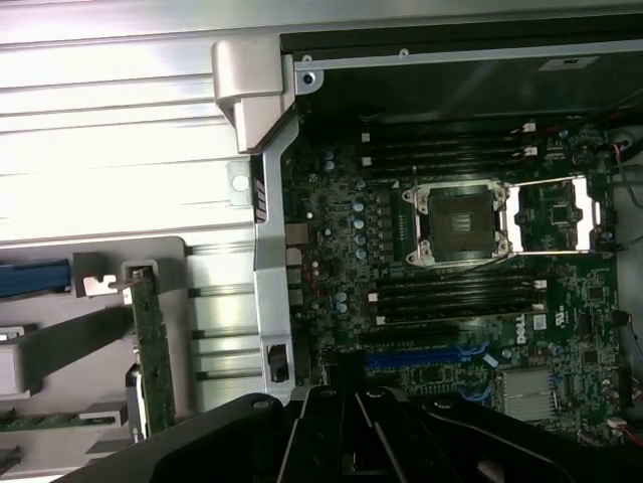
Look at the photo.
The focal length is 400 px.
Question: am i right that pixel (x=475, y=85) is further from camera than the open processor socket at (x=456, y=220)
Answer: no

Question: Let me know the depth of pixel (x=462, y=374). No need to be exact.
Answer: The camera is 14 in from pixel (x=462, y=374).

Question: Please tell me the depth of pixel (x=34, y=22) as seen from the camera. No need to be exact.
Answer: Maybe 14 in.

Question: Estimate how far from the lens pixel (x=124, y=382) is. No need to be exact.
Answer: The camera is 14 in from pixel (x=124, y=382).

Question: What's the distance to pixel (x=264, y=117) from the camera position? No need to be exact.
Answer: It's 8 in away.

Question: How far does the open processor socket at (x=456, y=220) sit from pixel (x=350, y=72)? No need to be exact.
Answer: Close to 7 in.

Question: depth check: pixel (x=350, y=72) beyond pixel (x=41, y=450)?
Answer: no

